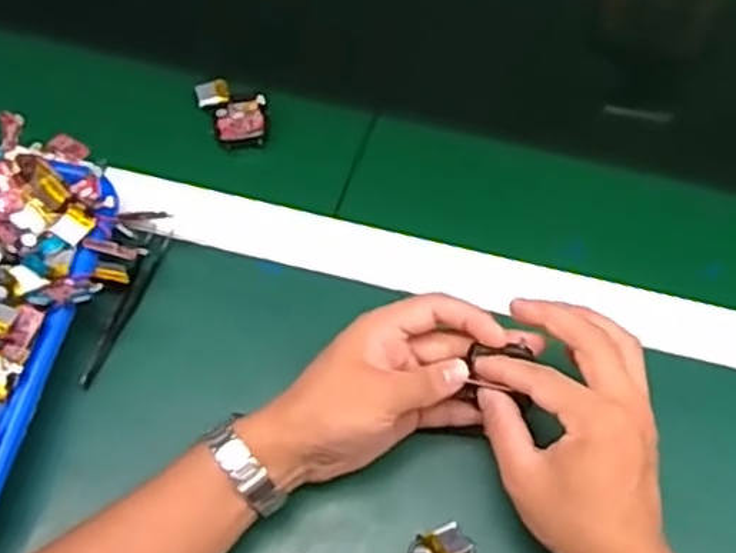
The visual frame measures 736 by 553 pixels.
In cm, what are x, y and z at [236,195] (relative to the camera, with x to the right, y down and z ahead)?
(-8.8, -5.5, 59.5)

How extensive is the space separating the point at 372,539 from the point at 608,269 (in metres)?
0.237

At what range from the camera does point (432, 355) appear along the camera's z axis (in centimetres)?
46.8

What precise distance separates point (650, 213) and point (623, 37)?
633mm

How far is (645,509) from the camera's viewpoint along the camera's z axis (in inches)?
15.69

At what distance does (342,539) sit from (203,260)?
0.201 metres

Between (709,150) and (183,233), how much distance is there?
31.26 inches

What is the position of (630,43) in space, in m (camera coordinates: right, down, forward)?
(0.345, -0.304, 1.106)

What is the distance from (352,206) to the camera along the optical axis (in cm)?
58.6

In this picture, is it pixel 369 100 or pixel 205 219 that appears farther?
pixel 369 100

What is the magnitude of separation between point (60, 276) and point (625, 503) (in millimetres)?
345

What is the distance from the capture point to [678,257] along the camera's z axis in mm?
556

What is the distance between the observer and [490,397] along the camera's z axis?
0.444m

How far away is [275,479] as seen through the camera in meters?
0.447

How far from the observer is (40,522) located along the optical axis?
0.498 meters

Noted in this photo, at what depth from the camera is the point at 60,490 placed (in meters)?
0.504

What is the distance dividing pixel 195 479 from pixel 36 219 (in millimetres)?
203

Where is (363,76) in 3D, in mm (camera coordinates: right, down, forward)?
(-2, -189, 827)

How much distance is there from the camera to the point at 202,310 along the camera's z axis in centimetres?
54.6

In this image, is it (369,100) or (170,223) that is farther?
(369,100)
